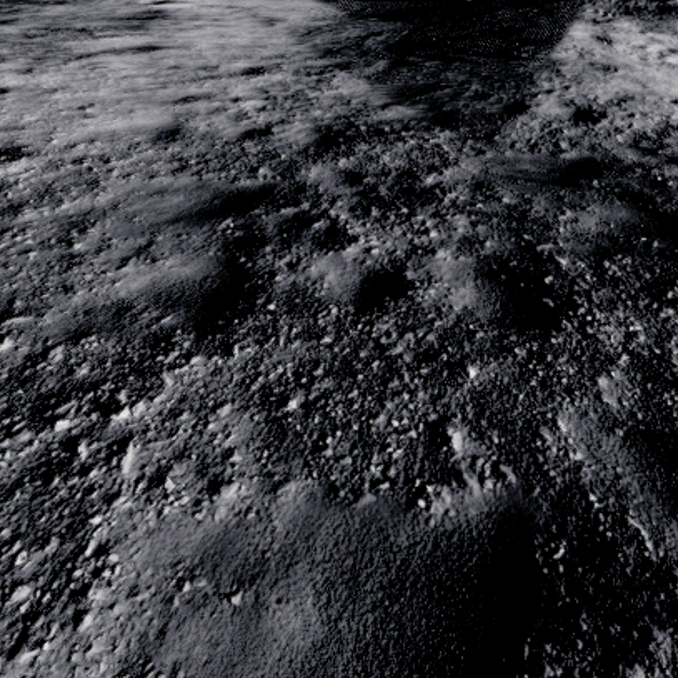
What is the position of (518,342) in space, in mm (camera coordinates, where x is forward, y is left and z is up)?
(3535, -1136, -2)

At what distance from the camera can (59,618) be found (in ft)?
6.57

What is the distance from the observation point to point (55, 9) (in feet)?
43.3

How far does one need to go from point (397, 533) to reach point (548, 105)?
806cm

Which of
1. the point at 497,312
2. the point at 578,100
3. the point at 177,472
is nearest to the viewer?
the point at 177,472

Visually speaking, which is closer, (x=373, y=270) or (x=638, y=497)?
(x=638, y=497)

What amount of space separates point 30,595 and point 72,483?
1.65 ft

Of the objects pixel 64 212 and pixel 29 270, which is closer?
pixel 29 270

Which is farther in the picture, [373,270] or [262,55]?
[262,55]

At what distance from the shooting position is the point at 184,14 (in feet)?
48.7

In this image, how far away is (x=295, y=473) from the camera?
260 centimetres

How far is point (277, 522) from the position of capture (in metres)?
2.39

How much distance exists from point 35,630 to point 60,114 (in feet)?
23.2

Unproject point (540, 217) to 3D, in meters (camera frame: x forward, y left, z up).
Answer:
(5.17, -1.91, 1.19)

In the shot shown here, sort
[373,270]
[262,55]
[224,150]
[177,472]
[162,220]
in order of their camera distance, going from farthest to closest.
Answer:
[262,55], [224,150], [162,220], [373,270], [177,472]

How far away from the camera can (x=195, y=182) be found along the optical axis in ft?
17.9

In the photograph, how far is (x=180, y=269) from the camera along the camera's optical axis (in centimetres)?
402

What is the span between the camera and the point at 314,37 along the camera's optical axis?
530 inches

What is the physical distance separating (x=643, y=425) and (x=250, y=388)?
2.09 meters

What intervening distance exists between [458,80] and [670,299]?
23.7 feet

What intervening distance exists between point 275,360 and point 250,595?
4.58 ft

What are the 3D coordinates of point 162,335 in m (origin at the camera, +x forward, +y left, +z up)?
(3.35, 1.14, 0.03)

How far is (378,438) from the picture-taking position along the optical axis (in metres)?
2.81
